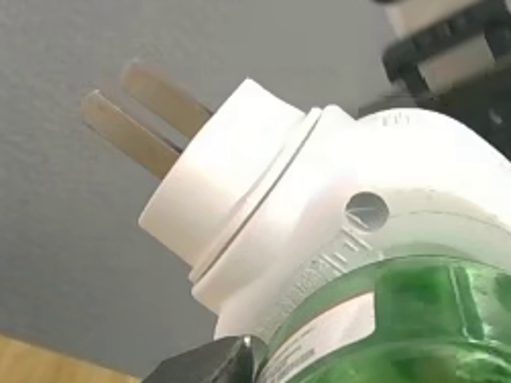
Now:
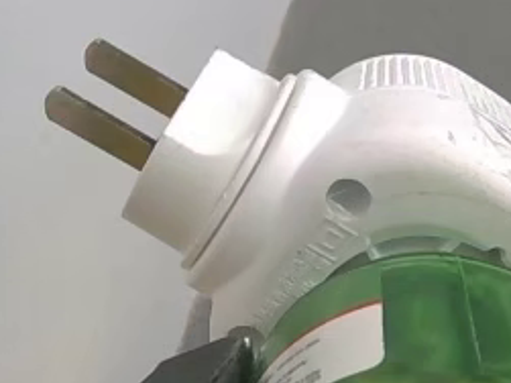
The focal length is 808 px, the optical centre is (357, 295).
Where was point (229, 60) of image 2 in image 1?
moved
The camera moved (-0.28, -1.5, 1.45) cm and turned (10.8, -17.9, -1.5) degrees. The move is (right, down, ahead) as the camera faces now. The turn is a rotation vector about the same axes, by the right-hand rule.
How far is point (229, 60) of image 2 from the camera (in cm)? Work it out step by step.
In image 1: it moved, so can't triangulate
Depth ≈ 11.3 cm
